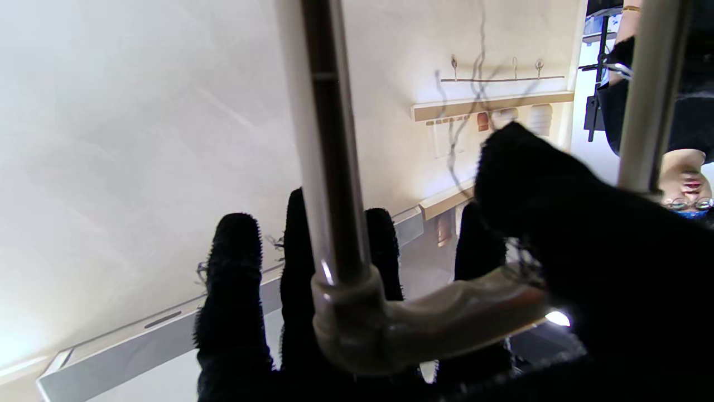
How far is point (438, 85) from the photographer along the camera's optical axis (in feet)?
1.77

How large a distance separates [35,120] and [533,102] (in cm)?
85.2

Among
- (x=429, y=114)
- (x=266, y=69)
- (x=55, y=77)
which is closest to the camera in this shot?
(x=55, y=77)

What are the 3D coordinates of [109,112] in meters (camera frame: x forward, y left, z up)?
(0.278, 0.226, 0.086)

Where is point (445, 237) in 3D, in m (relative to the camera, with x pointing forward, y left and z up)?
(0.621, -0.187, -0.064)

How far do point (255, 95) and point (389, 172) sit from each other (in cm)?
24.1

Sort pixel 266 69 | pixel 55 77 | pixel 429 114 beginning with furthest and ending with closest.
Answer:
pixel 429 114
pixel 266 69
pixel 55 77

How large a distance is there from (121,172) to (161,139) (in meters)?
0.05

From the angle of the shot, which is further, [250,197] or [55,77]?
[250,197]

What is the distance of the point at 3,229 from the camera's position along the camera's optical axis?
9.19 inches

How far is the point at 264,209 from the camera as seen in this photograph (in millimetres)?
373

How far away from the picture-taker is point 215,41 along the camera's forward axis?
0.32 meters

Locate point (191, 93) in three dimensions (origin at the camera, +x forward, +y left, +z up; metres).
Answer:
(0.319, 0.171, 0.118)

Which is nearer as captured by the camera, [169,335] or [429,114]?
[169,335]

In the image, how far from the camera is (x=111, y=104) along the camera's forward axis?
0.914 ft

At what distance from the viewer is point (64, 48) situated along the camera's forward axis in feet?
0.84

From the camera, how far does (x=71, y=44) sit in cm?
25.9

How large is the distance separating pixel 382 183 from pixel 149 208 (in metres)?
0.32

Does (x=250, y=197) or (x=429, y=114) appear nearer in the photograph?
(x=250, y=197)

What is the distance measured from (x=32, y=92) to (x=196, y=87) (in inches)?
5.03

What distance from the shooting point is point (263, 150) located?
0.37 meters

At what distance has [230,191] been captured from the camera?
34.7cm

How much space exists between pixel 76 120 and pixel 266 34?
0.20 m
